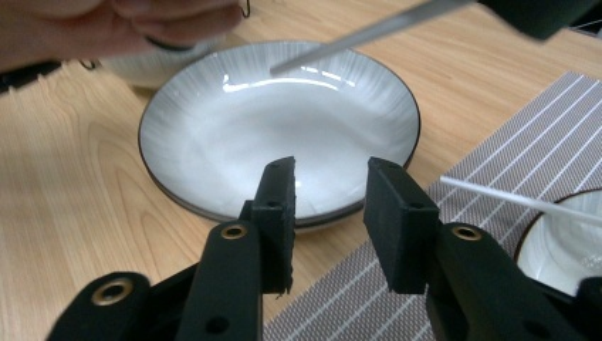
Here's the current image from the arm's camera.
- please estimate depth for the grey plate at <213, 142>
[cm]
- 22.3 centimetres, roughly.
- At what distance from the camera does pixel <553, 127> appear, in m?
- The depth is 0.242 metres.
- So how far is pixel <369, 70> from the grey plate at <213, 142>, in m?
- Estimated: 0.131 metres.
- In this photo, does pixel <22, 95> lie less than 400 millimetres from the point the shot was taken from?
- yes
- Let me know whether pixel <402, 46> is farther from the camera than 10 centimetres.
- yes
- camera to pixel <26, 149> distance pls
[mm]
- It's 236 millimetres away.
